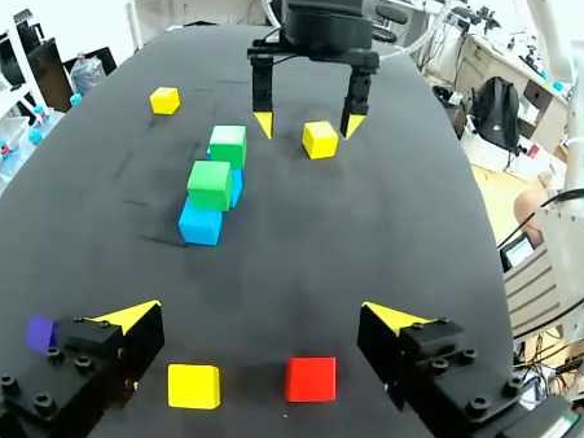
Is the yellow cube at (x=192, y=385) in excess of 0.2 m from the lens?

No

Say which is nearer to the lens: point (x=144, y=255) or the red cube at (x=311, y=379). Tell me briefly.

The red cube at (x=311, y=379).

Camera-to-point (x=144, y=158) range? No need to be exact. Tell me briefly.

I'd say 0.29 m.

Check whether the distance from the camera to point (x=96, y=31) exceeds 0.68 m.

Yes

Compute the depth of point (x=110, y=188) in camera coordinates. No need to be exact. Tell me briefly.

Looks like 0.26 m.

